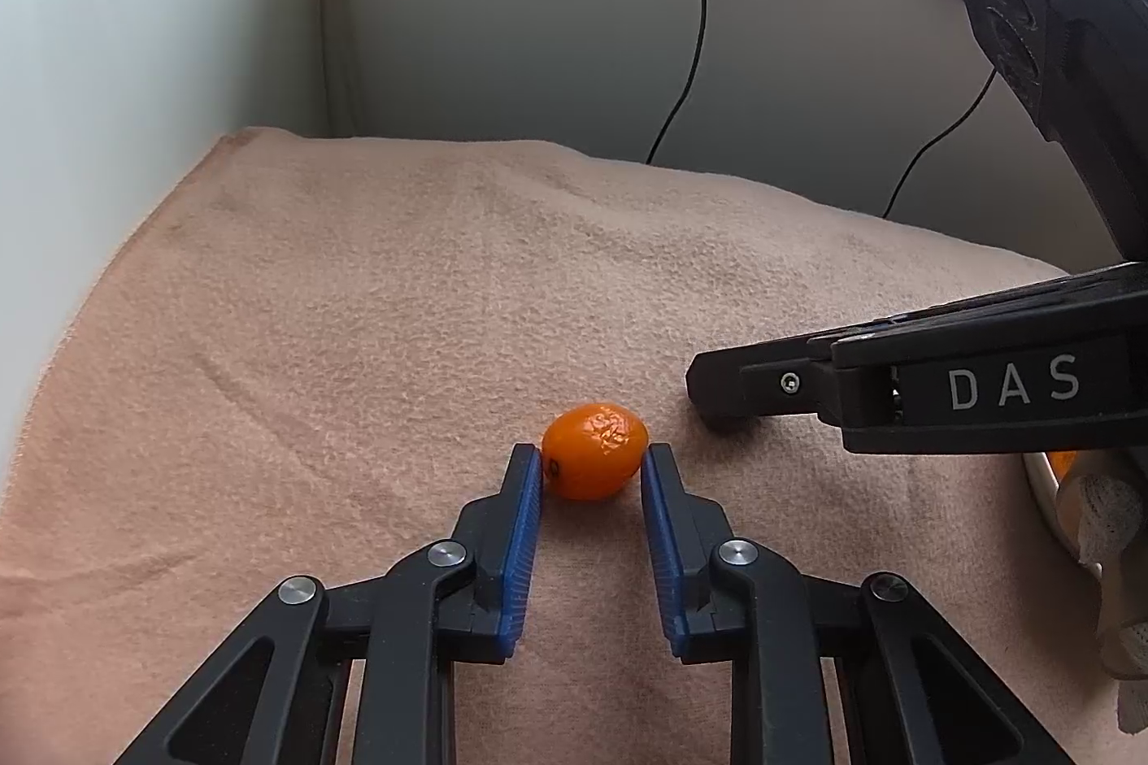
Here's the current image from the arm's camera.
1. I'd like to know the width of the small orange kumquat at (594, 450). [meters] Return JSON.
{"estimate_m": 0.026}
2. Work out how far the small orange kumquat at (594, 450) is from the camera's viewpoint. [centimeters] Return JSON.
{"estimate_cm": 11.6}
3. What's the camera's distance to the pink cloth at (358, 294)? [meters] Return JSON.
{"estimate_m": 0.153}
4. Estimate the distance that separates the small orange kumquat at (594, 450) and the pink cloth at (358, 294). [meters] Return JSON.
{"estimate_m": 0.095}
